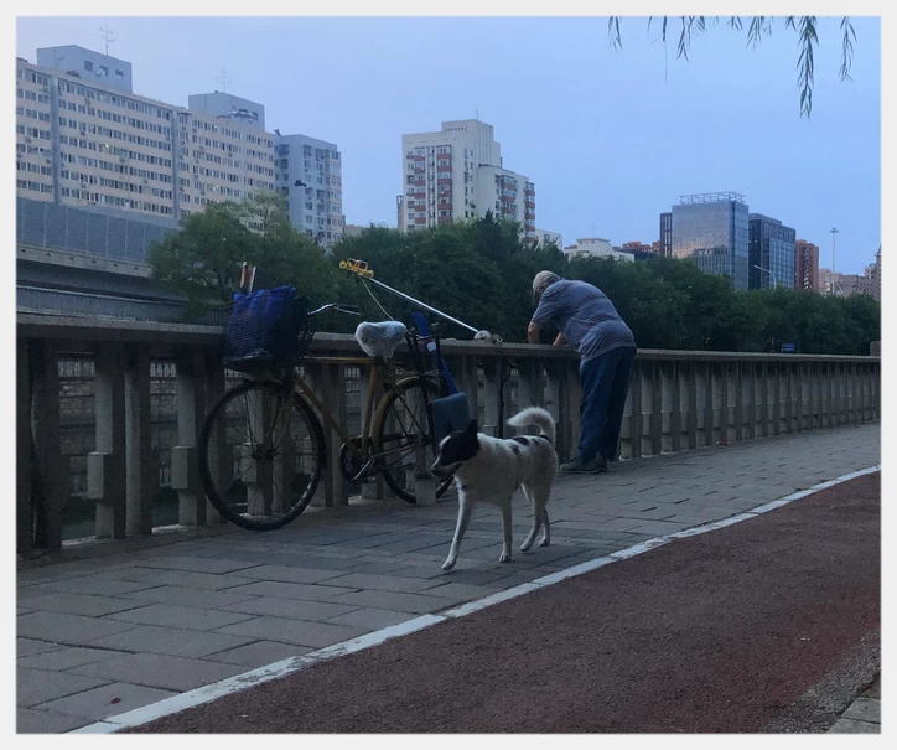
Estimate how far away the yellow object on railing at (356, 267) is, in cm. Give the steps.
Edges: (339, 262), (373, 273)
Physical size ≈ 25.1 cm
Size in pixels = √((373 - 339)² + (273 - 262)²) = 36 px
Focal length ≈ 1070 px
Distance = focal length · physical size / size in pixels = 1070 · 25.1 / 36 = 746.0 cm
